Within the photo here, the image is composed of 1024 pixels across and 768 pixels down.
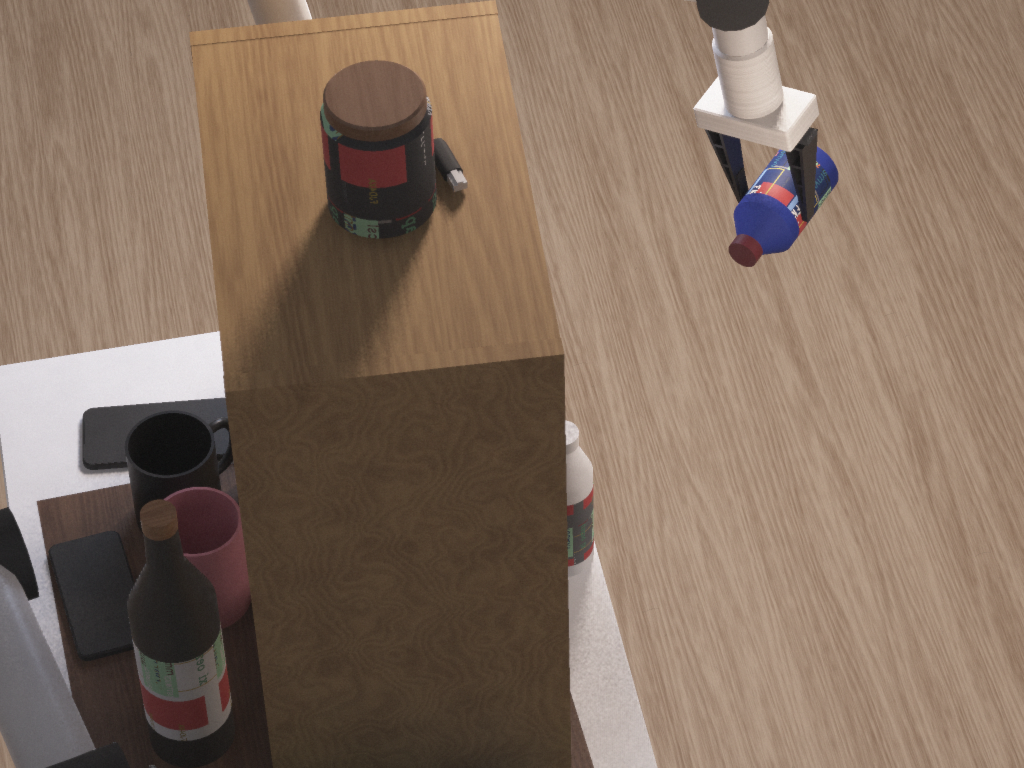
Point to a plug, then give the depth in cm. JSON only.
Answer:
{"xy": [448, 165], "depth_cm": 261.5}

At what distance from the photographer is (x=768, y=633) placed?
3.829m

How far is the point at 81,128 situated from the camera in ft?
14.546

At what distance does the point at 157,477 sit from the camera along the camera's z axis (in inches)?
119.26

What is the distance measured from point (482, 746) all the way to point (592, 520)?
290mm

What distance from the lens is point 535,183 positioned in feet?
14.246

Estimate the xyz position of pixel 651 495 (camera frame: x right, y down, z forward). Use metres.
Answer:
(0.167, 0.133, 3.975)

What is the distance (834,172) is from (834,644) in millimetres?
818

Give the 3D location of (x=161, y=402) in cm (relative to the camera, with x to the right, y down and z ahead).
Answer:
(-33.9, 1.8, 321.5)

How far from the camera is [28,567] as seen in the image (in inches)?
103.73

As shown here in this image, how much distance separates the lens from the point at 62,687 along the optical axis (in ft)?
8.305

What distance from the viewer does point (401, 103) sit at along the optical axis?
2.508 m

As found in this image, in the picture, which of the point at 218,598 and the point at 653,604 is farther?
the point at 653,604

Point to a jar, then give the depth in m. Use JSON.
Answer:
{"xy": [378, 149], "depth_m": 2.503}

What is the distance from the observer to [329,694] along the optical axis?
275.6 cm

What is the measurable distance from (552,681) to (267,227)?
474 mm

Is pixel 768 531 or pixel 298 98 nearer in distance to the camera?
pixel 298 98

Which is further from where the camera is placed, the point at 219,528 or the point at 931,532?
the point at 931,532

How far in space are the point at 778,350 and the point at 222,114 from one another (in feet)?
5.140
